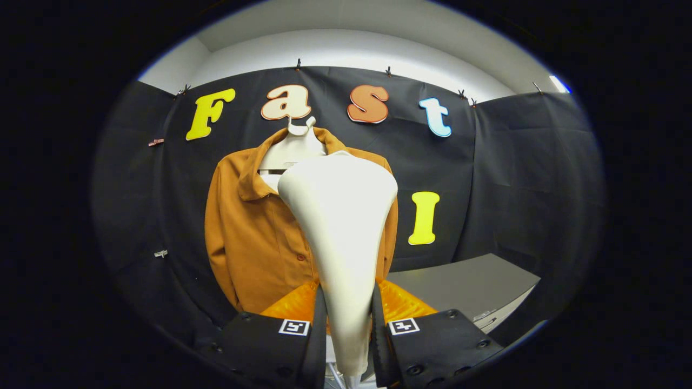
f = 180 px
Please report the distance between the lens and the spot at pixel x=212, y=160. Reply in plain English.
About 0.591 m from the camera.
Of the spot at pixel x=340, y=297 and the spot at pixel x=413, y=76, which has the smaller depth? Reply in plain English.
The spot at pixel x=340, y=297 is closer.
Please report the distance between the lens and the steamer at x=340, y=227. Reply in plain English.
That's 0.111 m.
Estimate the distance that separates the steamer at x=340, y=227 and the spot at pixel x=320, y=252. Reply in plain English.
Roughly 0.024 m in a straight line.
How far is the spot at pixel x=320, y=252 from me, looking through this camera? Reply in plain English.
Close to 0.111 m.
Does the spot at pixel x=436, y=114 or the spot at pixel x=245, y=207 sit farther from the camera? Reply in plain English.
That would be the spot at pixel x=436, y=114.
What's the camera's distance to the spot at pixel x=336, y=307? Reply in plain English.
I'd estimate 0.100 m.
